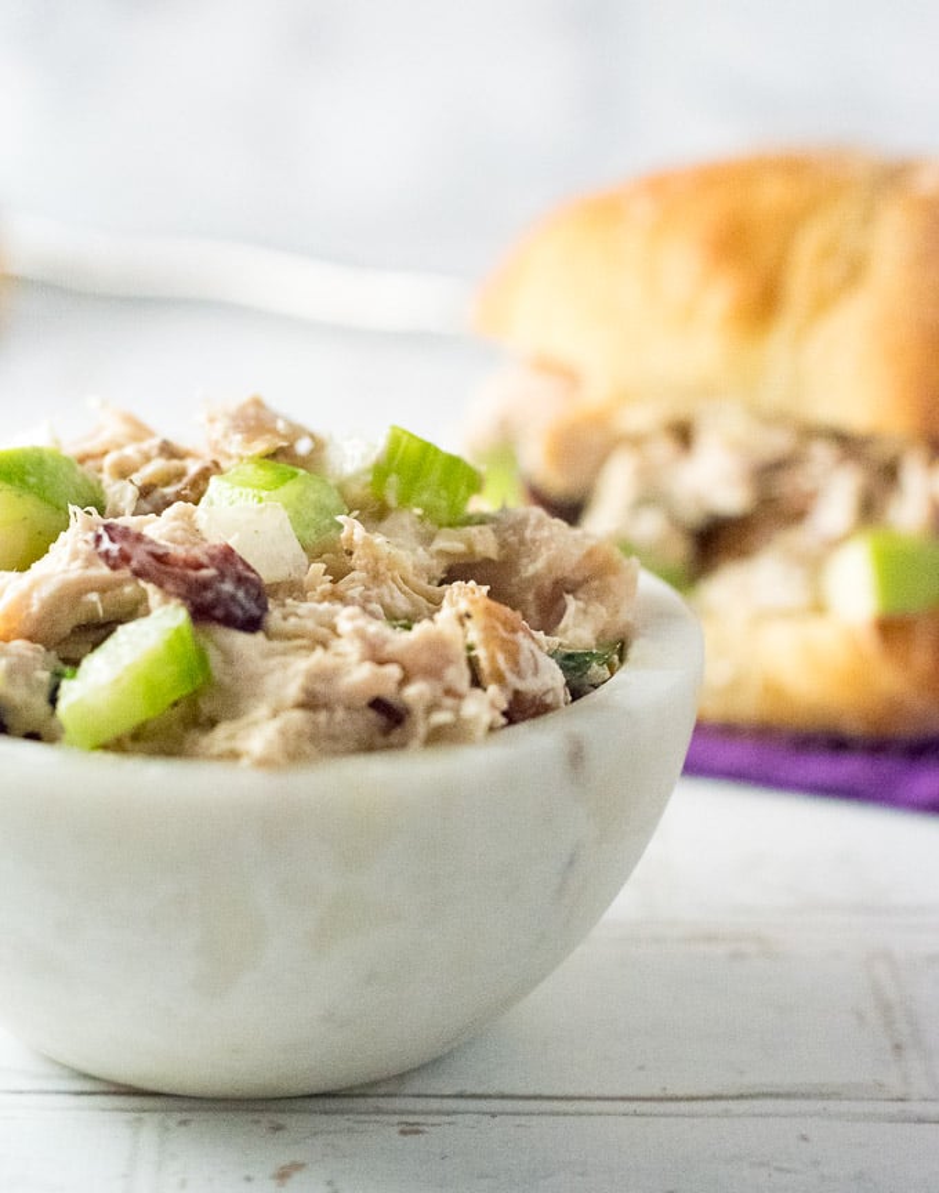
Tell me the actual length of the dried cranberry at (189,575). Report lengths in centimeters. Roughly is fine. 2
Find the depth of the dried cranberry at (189,575). Report lengths in centimeters. Roughly is fine. 22
